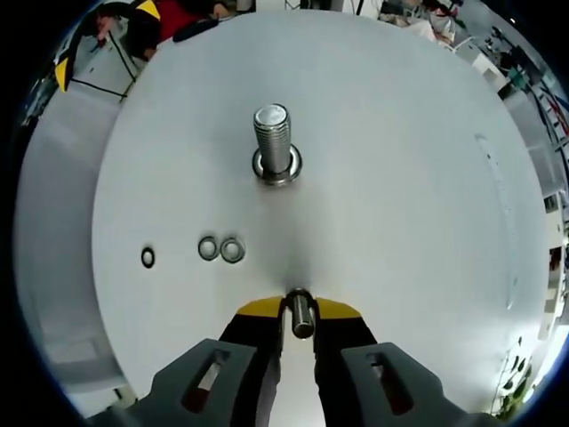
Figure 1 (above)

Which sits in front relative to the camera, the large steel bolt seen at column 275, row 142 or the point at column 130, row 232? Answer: The large steel bolt seen at column 275, row 142.
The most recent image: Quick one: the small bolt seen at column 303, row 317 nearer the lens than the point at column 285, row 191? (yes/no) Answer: Yes.
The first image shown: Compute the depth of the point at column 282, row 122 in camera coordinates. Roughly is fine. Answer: 8 cm.
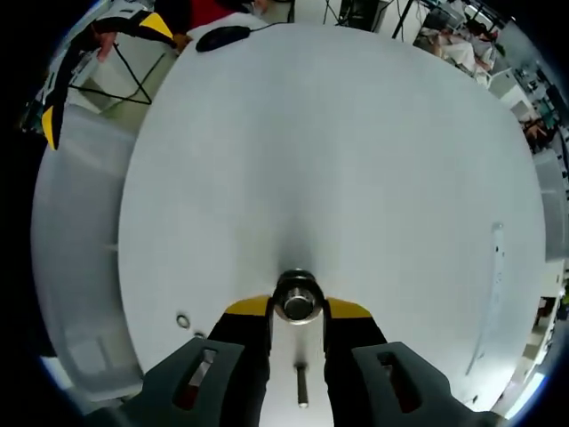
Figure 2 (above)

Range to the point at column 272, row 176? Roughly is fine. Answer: 18 cm.
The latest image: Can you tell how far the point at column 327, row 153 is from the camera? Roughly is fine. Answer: 19 cm.
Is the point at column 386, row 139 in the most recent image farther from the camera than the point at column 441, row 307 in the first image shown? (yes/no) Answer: Yes.
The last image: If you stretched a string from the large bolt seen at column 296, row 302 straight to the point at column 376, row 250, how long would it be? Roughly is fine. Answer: 10 cm.
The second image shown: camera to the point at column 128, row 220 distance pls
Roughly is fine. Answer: 18 cm.
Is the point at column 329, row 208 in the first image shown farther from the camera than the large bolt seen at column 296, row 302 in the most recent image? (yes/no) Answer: Yes.
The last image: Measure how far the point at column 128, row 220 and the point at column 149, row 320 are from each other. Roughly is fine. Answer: 13 cm.
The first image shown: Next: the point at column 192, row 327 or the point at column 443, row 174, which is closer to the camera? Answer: The point at column 192, row 327.
